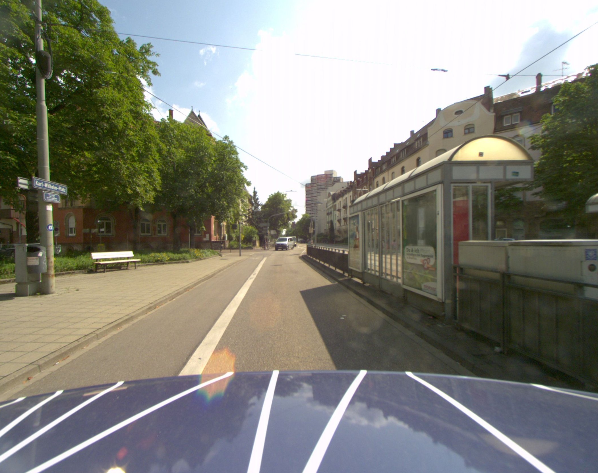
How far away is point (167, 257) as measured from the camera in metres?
14.8

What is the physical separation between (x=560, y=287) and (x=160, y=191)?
1782 cm

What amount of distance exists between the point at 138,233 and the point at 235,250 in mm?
12436

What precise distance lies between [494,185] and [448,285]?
5.48ft

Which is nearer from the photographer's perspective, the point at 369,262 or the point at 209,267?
the point at 369,262

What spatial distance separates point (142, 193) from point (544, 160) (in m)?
30.1

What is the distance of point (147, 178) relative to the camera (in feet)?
47.6

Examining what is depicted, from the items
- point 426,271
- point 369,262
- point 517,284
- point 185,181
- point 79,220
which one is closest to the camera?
point 517,284

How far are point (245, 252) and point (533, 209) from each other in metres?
35.9

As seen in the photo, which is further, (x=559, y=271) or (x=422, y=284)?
(x=422, y=284)

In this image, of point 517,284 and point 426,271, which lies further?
point 426,271

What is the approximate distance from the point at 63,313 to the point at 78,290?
288cm

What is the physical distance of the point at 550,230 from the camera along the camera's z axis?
33.3 m

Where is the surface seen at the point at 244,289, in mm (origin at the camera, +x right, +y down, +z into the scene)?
(-1880, 1794, 8552)

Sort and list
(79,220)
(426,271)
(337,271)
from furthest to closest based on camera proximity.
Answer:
1. (79,220)
2. (337,271)
3. (426,271)

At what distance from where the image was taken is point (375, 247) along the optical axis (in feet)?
23.4

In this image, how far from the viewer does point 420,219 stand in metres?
4.81

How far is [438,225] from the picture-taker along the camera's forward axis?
4244 mm

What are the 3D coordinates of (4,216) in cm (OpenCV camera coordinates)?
(-4309, -292, 3401)

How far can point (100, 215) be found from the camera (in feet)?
90.1

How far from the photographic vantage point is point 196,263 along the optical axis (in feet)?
54.0

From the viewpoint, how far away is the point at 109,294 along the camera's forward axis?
7.14 m

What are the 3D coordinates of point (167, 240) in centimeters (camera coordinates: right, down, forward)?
(-1773, 52, 3305)
